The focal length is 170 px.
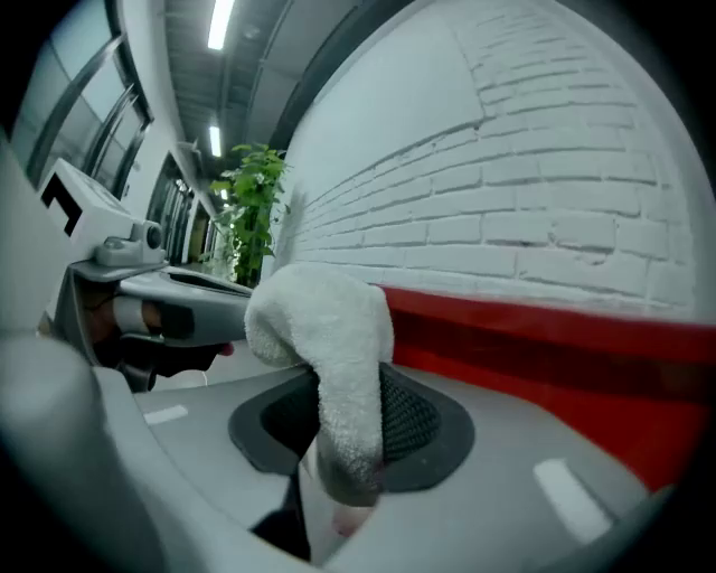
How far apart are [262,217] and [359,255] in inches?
39.18

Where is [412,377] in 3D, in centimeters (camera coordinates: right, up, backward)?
(2.9, -5.1, -7.9)

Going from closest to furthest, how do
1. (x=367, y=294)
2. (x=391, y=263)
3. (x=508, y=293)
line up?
1. (x=367, y=294)
2. (x=508, y=293)
3. (x=391, y=263)

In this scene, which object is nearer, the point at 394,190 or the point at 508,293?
the point at 508,293

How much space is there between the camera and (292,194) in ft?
4.816

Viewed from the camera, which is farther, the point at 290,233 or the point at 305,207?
the point at 290,233

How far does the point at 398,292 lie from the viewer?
0.428ft

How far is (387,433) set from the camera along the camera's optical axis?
7.4 centimetres

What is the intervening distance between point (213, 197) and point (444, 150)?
711.9 cm

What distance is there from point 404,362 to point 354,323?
0.255ft

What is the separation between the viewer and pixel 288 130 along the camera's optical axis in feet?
7.762

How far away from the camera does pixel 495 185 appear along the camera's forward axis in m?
0.254

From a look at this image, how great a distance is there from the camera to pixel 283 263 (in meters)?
1.394

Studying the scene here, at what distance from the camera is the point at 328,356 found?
0.279 feet

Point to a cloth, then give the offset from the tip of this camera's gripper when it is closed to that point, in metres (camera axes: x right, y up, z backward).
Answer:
[329, 347], offset (-0.008, 0.017, 0.019)

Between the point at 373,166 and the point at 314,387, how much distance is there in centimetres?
68.8

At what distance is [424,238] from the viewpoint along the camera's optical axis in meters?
0.383

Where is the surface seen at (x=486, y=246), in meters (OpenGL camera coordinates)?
(0.246, 0.066, -0.273)
